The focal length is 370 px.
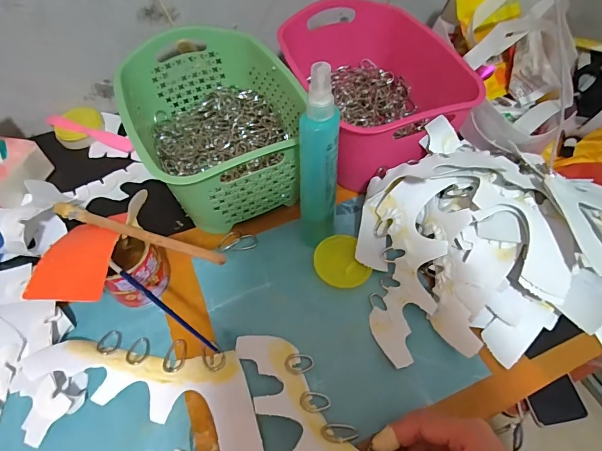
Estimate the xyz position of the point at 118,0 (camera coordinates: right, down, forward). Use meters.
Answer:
(-0.241, -0.297, 0.487)

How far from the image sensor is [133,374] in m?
0.36

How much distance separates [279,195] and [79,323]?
25.9 cm

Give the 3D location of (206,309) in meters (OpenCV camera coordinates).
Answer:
(-0.103, 0.091, 0.401)

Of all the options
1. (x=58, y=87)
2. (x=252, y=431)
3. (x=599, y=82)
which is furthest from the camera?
(x=599, y=82)

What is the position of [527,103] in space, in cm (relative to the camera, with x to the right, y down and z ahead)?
(34.0, -18.2, 55.3)

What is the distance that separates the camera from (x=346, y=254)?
1.385 feet

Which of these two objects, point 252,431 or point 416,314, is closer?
point 252,431

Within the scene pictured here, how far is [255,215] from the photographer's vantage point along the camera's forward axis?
44.7cm

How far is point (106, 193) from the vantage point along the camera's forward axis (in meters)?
0.50

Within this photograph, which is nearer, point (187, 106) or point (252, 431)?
point (252, 431)

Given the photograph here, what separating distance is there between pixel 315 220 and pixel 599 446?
1.11 metres

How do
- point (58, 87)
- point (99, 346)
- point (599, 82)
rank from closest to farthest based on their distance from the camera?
point (99, 346) → point (58, 87) → point (599, 82)

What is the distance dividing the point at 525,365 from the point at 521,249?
0.11 metres

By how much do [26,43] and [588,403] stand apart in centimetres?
147.4

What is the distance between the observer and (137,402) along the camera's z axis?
1.139ft

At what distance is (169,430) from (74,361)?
0.12 m

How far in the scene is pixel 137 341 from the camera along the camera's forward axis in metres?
0.38

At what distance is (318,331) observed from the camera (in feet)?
1.26

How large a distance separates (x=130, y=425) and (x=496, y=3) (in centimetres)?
71.2

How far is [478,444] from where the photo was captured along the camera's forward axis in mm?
263

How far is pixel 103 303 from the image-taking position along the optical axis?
1.365 ft

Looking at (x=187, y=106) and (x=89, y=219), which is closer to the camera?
(x=89, y=219)
